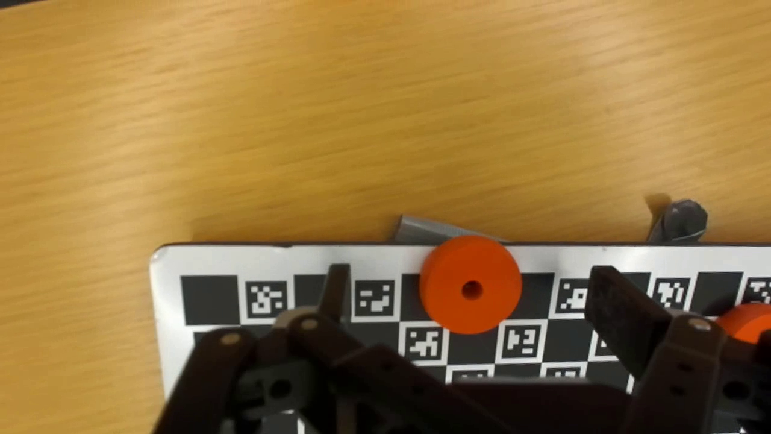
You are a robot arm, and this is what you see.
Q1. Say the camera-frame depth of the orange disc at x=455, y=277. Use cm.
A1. 16.1 cm

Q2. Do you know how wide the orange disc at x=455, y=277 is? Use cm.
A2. 3.8 cm

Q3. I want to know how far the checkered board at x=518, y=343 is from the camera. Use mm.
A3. 181 mm

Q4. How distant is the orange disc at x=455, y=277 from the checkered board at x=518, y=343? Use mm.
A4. 46 mm

